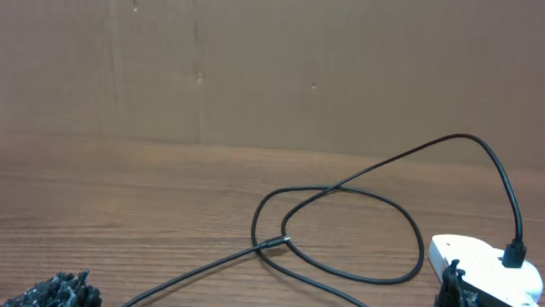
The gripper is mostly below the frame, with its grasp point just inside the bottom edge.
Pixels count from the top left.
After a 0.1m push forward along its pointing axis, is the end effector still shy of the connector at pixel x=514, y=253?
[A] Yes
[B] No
[A]
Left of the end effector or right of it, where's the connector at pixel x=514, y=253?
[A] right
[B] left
[A]
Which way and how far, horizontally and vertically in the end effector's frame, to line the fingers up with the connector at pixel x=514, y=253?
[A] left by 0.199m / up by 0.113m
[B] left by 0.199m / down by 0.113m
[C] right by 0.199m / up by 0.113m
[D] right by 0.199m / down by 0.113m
[D]
